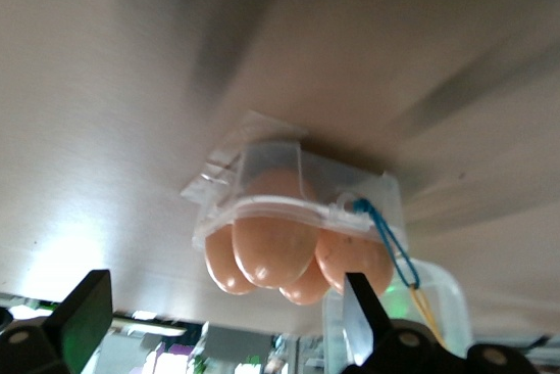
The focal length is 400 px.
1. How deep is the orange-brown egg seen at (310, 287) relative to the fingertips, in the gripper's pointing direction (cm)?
5.8 centimeters
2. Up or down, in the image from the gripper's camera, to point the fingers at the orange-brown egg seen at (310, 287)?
Down
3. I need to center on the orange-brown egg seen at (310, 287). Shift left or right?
Right
